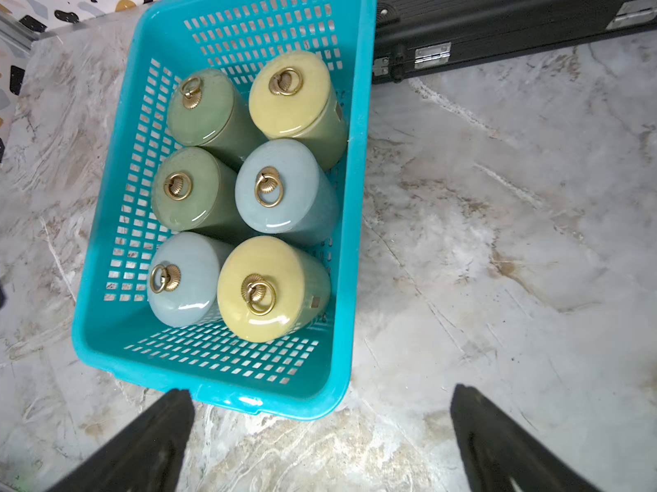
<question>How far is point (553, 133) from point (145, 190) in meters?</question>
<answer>0.414 meters</answer>
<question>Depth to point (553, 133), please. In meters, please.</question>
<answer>0.264 meters</answer>
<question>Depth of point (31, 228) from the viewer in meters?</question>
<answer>0.458 meters</answer>
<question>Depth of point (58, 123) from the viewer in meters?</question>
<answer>0.483 meters</answer>
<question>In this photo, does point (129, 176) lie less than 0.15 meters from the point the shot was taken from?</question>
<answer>no</answer>
